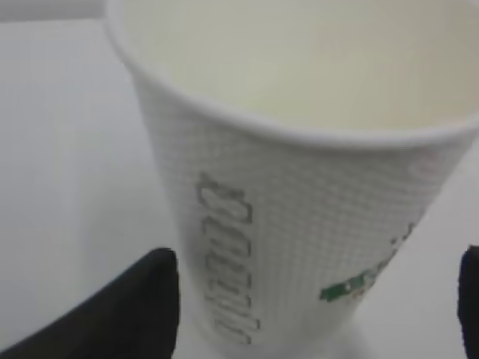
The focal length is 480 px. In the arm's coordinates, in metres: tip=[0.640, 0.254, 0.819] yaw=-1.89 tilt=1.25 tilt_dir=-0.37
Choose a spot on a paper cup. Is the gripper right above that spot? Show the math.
Paper cup: pixel (295, 214)
Where the gripper would land: (322, 298)
Offset right in the image: about -0.012 m
Offset up in the image: about -0.006 m (measured parallel to the ground, though from here the point appears above the landing spot)
Image right, in the arm's axes = (cos(yaw), sin(yaw)) = (cos(-1.89), sin(-1.89)) = (-0.314, -0.949)
Image up, in the arm's axes = (-sin(yaw), cos(yaw)) = (0.949, -0.314)
Move = offset right * image right + offset up * image up = -0.012 * (-0.314, -0.949) + (-0.006) * (0.949, -0.314) = (-0.002, 0.013) m
New position = tip + move = (0.640, 0.254) + (-0.002, 0.013) = (0.638, 0.267) m
Distance to move = sqrt((-0.002)^2 + 0.013^2) = 0.013 m
Lined up (within 0.02 m)? 0.013 < 0.02, so yes
